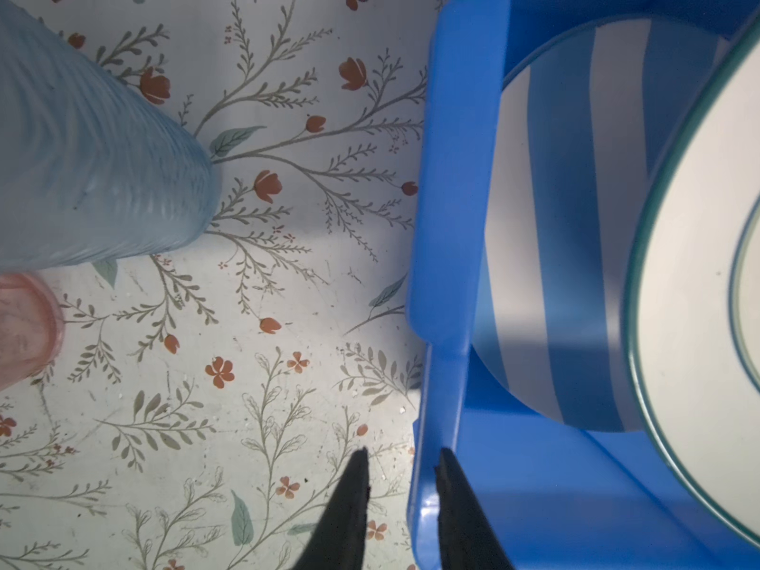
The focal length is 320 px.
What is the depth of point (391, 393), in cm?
19.7
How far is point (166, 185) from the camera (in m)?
0.134
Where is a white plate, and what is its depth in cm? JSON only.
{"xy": [739, 333], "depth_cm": 10.3}
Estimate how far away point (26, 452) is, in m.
0.190
